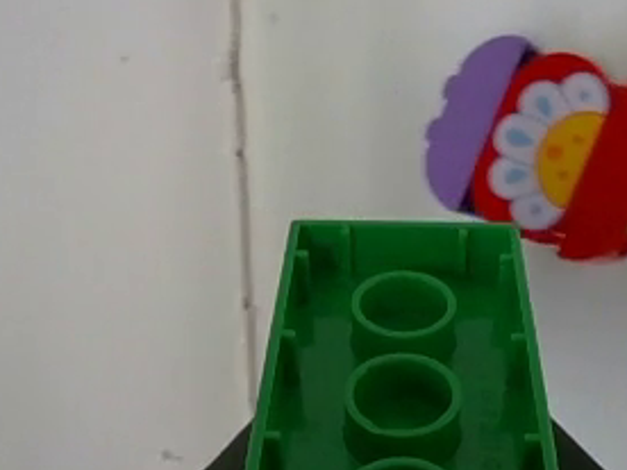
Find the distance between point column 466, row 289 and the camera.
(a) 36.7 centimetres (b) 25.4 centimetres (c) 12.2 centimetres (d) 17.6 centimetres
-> c
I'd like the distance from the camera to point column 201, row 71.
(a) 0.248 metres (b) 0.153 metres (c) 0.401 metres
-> c
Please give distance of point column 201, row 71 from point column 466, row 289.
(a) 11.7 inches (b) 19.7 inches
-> a
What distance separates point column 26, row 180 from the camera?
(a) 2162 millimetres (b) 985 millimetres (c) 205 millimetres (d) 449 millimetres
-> d
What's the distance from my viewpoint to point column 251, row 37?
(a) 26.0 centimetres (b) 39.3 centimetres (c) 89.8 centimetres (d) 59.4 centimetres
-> b
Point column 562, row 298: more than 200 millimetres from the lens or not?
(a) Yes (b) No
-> a
